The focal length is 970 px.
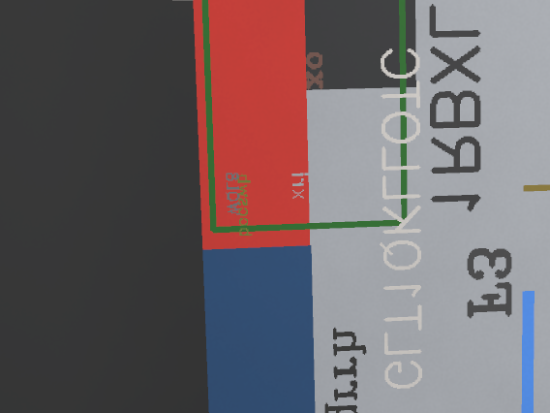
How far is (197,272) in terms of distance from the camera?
0.891 ft

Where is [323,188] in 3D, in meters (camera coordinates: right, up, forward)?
(0.011, 0.004, 0.216)

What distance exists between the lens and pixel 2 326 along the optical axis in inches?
9.80

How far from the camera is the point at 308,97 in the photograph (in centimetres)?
21.3

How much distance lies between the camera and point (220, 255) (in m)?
0.216

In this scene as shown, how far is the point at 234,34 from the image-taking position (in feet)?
0.691

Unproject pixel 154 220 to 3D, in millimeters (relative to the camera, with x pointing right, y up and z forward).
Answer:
(-33, -4, 264)

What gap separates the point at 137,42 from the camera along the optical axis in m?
0.257

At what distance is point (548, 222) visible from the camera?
221 millimetres

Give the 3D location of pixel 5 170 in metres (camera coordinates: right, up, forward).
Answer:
(-0.068, 0.009, 0.245)

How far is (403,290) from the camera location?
0.220 metres

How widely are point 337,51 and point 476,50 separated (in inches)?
1.23

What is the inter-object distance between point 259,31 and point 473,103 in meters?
0.050

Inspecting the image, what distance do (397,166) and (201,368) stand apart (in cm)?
9.4

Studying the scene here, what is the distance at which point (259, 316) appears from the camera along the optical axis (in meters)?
0.219

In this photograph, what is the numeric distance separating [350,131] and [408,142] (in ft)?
0.044

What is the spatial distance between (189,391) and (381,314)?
0.254 feet

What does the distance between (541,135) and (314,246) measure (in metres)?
0.057
